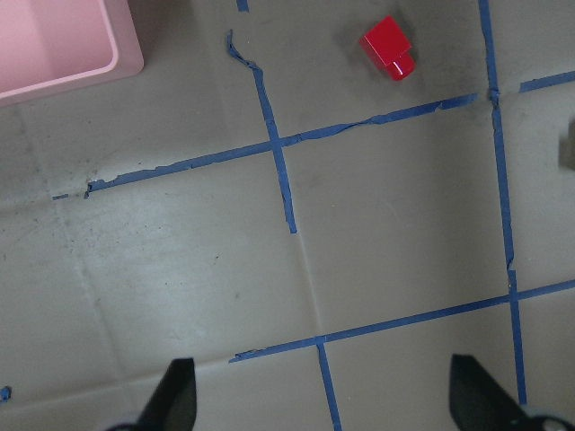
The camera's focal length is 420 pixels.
Which is closer: the spot at [545, 48], the spot at [48, 415]? Answer: spot at [545, 48]
How far into the scene is the spot at [561, 45], counting from the camera in m? Just the number. Answer: 0.433
How far away from the viewer does the spot at [548, 281] sit in m? Just the number. Answer: 0.496
In three-dimensional space, how far apart are the spot at [548, 281] and the spot at [47, 348] in m? Just the number. Answer: 0.606
What is the depth value of the spot at [502, 232] in m? Just the number. Answer: 0.480
Estimate how far the spot at [545, 48] lies from the spot at [48, 415] in the physical scene. I need it in m. Just the number. Answer: 0.718
